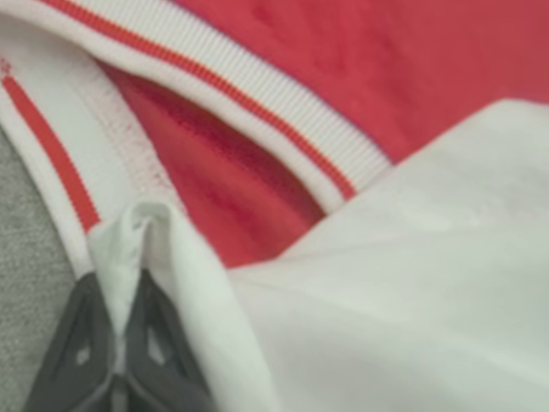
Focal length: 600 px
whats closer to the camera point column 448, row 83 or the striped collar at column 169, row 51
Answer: The striped collar at column 169, row 51.
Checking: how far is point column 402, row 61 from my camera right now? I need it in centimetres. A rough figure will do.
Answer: Approximately 13 centimetres.
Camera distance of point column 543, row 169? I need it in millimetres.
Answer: Approximately 125 millimetres.
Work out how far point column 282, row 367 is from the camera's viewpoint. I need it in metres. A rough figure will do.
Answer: Approximately 0.09 metres.
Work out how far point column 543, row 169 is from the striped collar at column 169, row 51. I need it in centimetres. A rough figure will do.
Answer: Approximately 7 centimetres.
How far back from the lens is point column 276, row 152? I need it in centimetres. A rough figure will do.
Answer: Approximately 11 centimetres.
